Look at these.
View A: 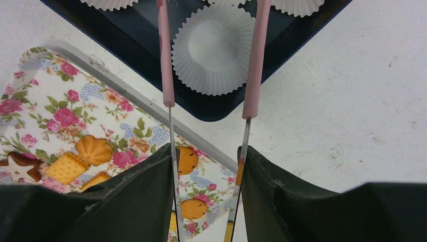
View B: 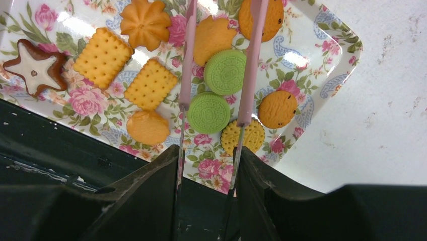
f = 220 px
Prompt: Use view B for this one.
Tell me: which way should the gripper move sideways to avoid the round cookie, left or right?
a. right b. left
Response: b

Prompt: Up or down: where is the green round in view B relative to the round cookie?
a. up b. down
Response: a

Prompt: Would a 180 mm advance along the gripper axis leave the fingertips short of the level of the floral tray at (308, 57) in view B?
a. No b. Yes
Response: a

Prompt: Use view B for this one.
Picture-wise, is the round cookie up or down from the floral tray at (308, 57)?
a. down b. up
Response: a

